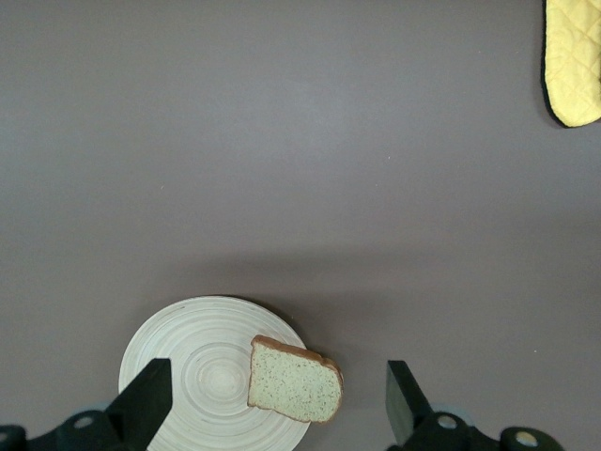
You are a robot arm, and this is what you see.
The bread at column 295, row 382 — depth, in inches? approx. 20.8 inches
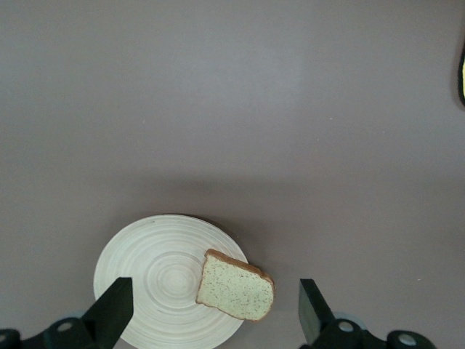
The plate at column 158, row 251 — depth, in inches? approx. 21.3 inches
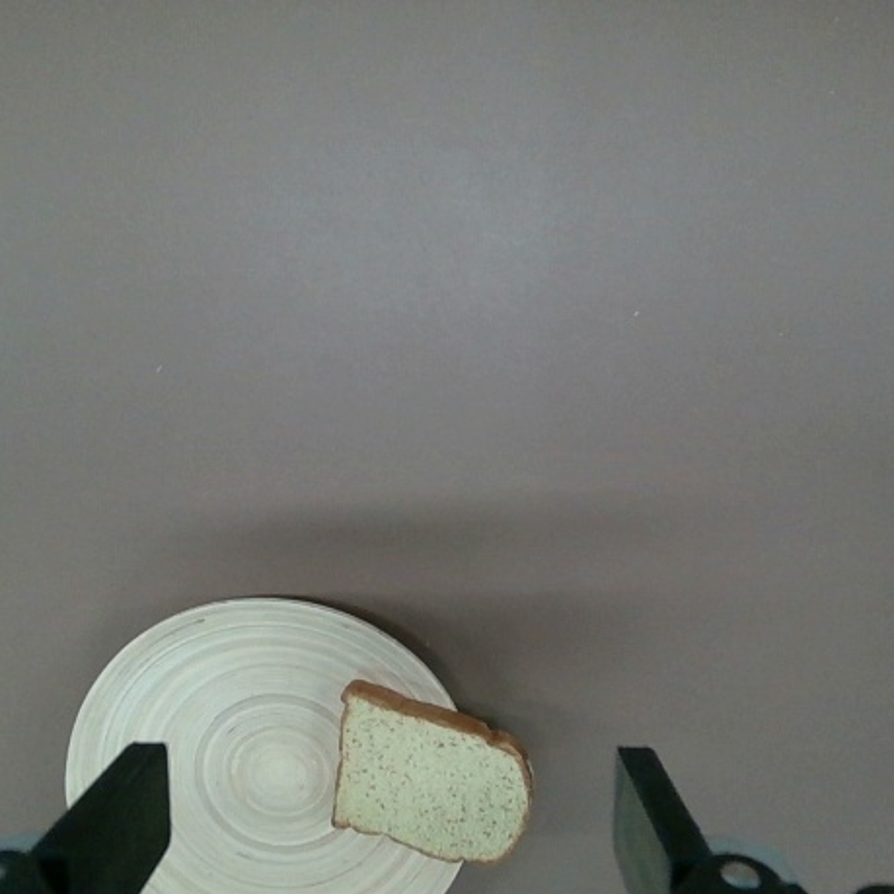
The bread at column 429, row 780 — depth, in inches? approx. 20.8 inches
